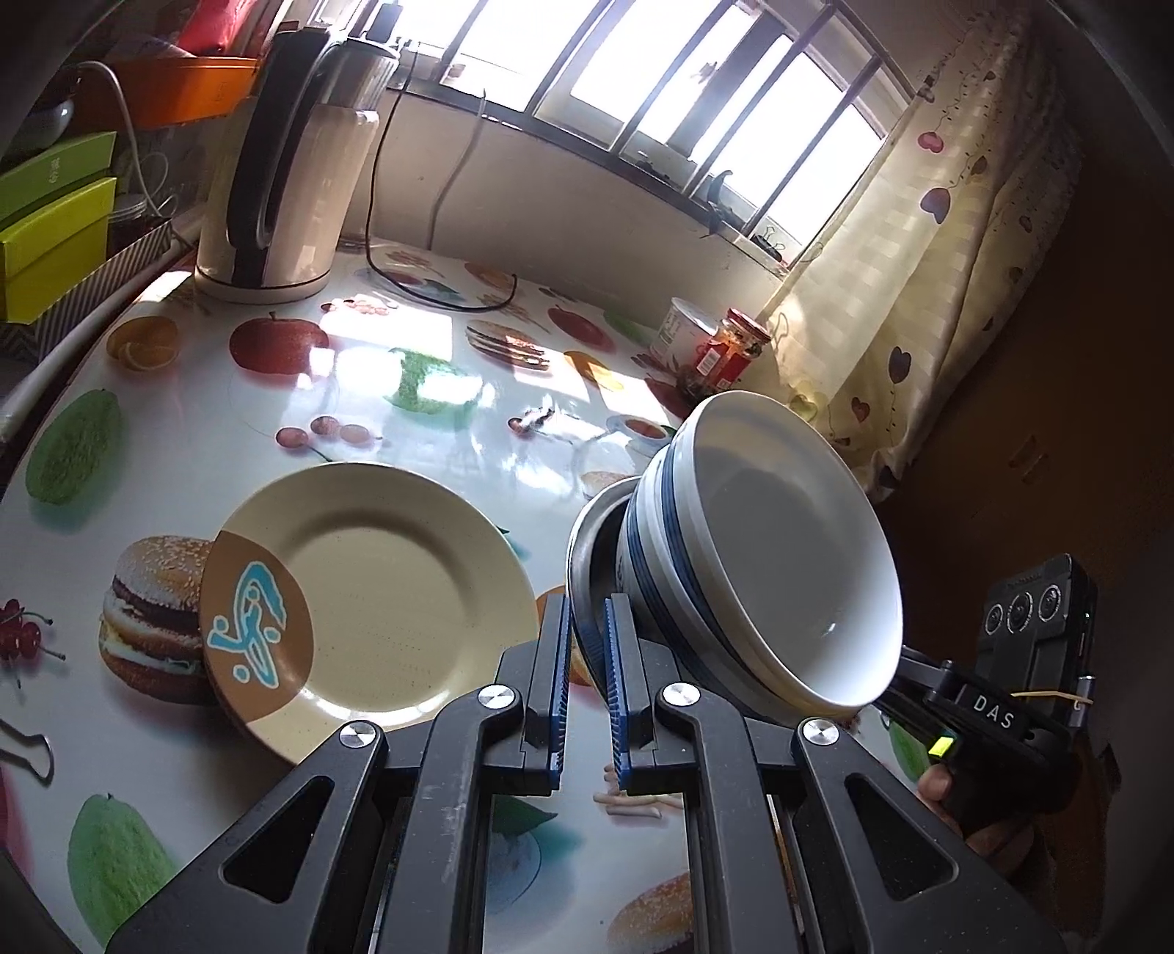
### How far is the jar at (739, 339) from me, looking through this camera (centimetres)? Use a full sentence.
From where the picture was taken, the jar at (739, 339) is about 49.7 centimetres away.

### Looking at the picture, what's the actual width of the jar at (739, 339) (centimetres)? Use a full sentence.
The span of the jar at (739, 339) from edge to edge is 5.5 centimetres.

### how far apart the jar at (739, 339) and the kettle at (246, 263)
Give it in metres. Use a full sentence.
The estimated distance from the kettle at (246, 263) to the jar at (739, 339) is 0.519 metres.

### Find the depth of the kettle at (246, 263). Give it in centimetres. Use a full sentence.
The estimated depth of the kettle at (246, 263) from the camera is 25.0 centimetres.

